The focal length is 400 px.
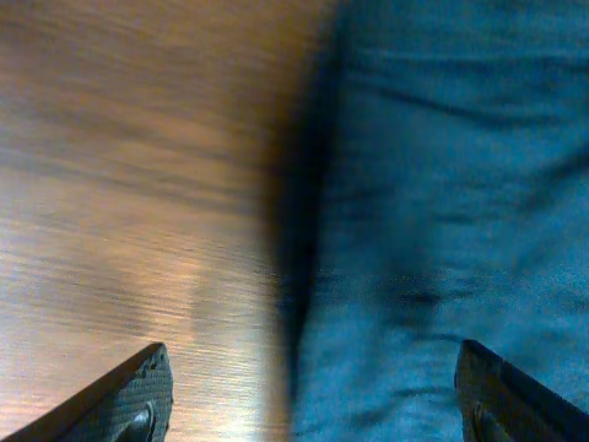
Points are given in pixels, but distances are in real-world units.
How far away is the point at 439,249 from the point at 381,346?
0.122 ft

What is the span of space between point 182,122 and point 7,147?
3.8 cm

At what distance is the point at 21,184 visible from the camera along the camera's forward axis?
0.095 metres

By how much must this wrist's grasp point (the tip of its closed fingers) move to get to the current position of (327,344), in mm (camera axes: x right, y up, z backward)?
(6, -5, -30)

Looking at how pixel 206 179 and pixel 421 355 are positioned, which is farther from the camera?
pixel 421 355

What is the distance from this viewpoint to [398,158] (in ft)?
0.369

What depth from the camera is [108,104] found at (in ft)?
0.309

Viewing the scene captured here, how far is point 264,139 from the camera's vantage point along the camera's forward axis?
4.10 inches

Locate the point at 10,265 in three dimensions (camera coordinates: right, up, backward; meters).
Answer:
(-0.069, -0.011, -0.100)

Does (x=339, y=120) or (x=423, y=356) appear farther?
(x=423, y=356)

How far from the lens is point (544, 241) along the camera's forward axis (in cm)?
13.0

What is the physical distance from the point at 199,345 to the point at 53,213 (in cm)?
5.2

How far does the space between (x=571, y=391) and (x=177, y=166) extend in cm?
17.3

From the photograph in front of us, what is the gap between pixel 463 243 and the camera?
12.5cm

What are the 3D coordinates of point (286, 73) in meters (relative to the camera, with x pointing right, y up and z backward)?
(-0.002, 0.037, -0.100)

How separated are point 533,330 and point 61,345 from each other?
0.153 m

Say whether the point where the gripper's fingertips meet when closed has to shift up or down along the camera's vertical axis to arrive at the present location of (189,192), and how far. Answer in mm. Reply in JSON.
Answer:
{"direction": "up", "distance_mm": 41}

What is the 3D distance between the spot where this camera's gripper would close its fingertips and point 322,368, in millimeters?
35

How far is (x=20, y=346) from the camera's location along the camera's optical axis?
0.348ft

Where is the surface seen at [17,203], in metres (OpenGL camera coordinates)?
(-0.064, 0.004, -0.096)

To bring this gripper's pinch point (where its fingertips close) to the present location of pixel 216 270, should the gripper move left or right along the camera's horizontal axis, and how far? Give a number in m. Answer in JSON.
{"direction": "left", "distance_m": 0.026}

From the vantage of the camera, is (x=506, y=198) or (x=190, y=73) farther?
(x=506, y=198)

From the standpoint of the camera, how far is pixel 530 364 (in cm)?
14.5

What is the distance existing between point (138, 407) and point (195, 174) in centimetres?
5.4

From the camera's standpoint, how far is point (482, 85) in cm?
11.0
